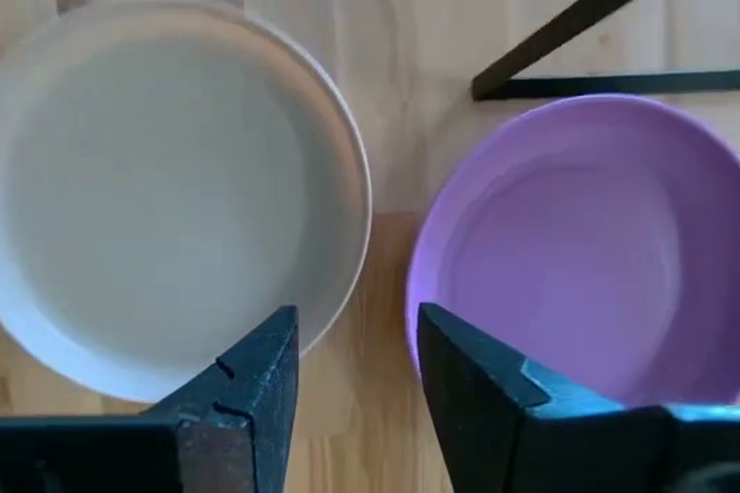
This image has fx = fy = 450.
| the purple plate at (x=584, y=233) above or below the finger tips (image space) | above |
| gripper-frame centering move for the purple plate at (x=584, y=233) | 13.2 cm to the right, 2.1 cm down |
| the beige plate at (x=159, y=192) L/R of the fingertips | left |
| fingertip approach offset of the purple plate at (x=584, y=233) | 13.0 cm |
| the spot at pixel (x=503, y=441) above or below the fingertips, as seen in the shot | below |
